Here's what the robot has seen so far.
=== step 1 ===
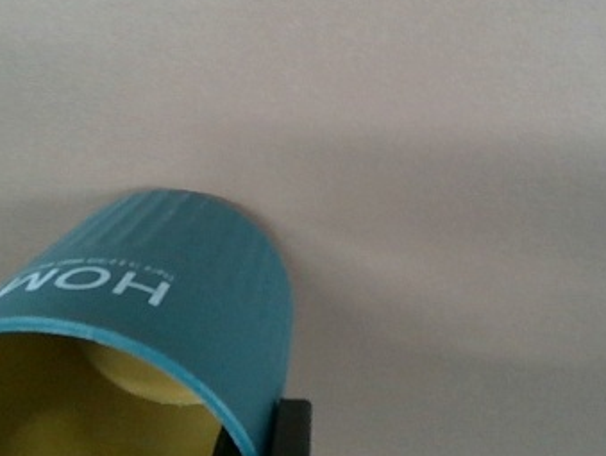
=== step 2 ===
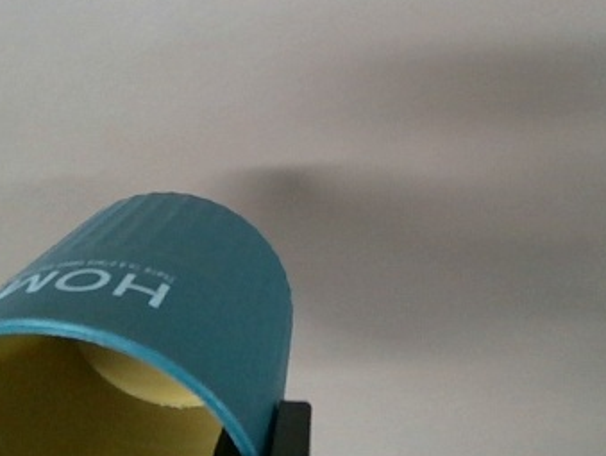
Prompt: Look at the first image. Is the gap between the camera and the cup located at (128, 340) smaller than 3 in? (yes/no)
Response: no

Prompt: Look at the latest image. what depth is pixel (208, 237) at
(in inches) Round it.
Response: Roughly 7 in from the viewpoint.

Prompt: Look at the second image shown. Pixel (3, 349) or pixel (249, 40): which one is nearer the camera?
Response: I'd say pixel (3, 349).

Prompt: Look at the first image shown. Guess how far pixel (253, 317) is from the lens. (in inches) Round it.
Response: Approximately 7 in.

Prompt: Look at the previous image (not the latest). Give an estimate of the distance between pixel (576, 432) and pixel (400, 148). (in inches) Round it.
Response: 5 in or so.

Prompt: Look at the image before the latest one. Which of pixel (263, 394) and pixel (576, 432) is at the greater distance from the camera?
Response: Pixel (576, 432) is further away.

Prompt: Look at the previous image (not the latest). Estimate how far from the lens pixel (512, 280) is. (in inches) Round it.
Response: Pixel (512, 280) sits about 9 in away.

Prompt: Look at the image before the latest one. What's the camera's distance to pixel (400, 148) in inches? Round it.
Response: Pixel (400, 148) sits about 8 in away.

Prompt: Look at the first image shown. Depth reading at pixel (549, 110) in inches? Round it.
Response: Depth: 8 in.

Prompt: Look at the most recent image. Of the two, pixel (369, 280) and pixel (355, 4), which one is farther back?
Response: Pixel (369, 280) is more distant.

